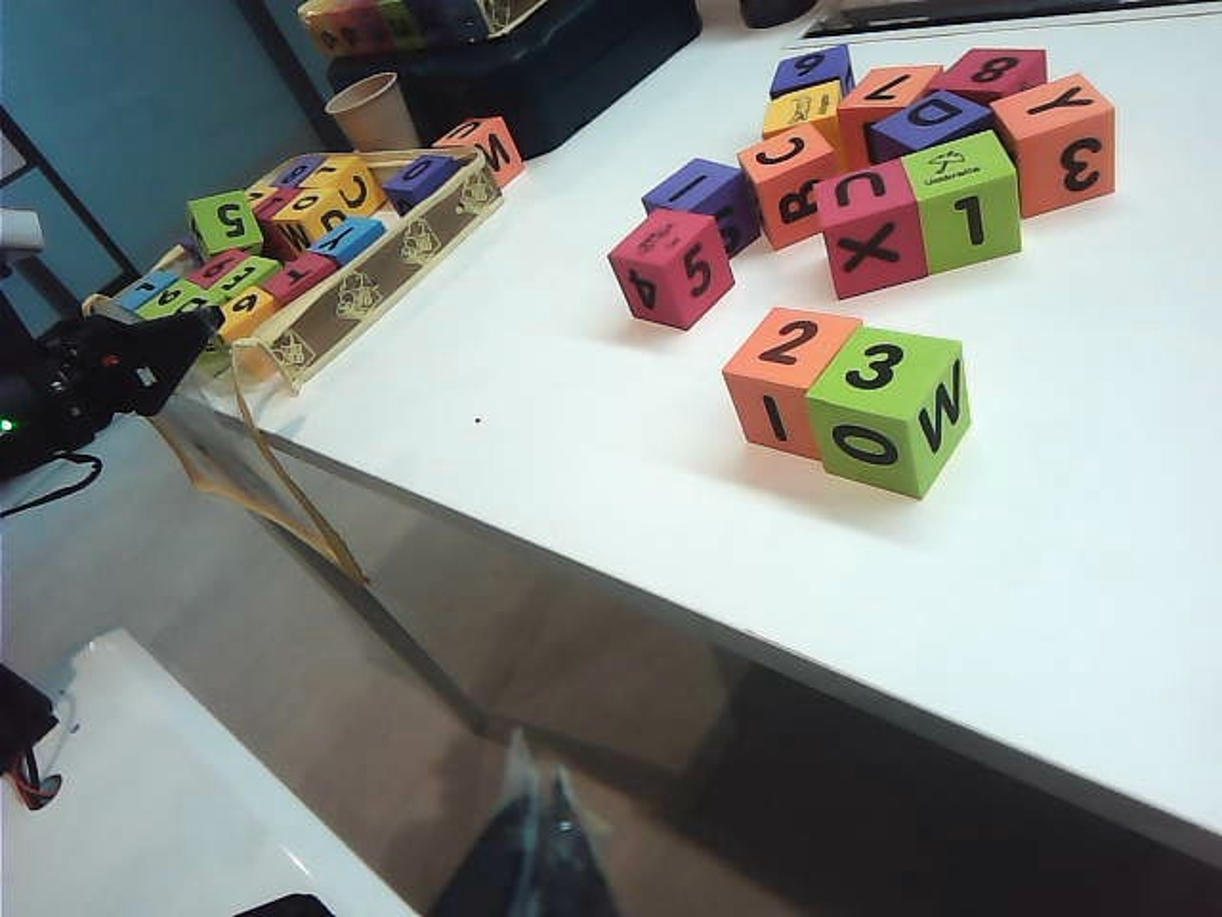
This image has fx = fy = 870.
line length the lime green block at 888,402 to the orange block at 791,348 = 0.06 metres
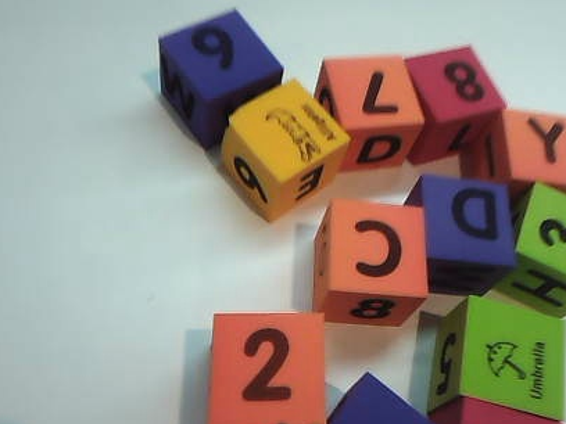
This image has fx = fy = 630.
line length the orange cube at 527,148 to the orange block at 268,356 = 0.19 metres
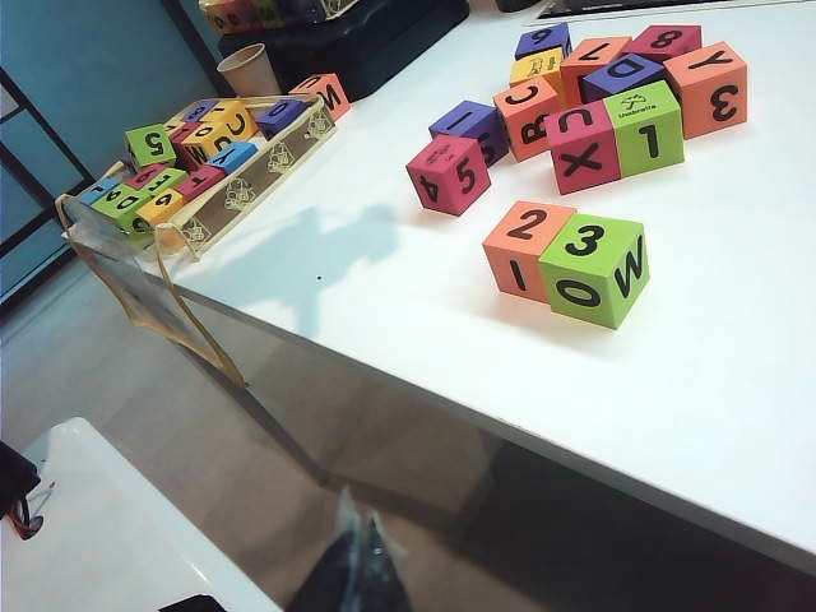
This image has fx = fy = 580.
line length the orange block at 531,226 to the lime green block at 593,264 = 0.06 metres
